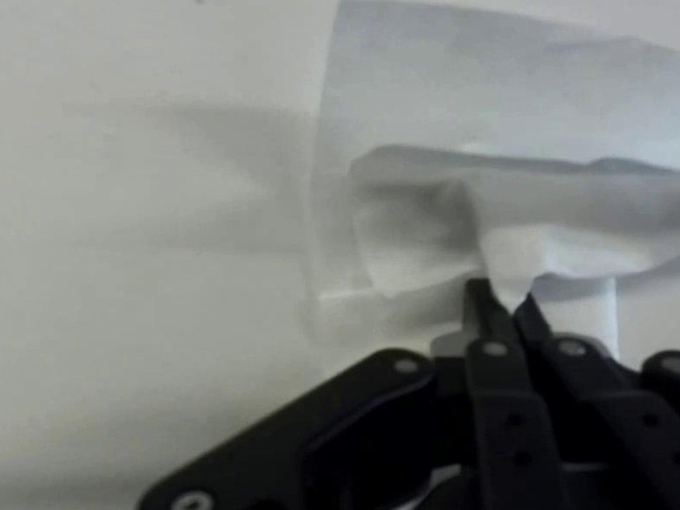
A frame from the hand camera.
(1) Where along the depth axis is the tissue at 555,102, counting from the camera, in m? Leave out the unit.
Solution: 0.153
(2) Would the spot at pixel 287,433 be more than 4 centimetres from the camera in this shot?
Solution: Yes.
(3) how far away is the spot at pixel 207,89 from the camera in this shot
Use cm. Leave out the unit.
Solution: 14.8
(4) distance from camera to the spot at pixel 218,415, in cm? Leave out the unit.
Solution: 16.9
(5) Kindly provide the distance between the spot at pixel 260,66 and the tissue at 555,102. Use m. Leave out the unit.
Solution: 0.071
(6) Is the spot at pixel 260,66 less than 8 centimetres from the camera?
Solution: No.
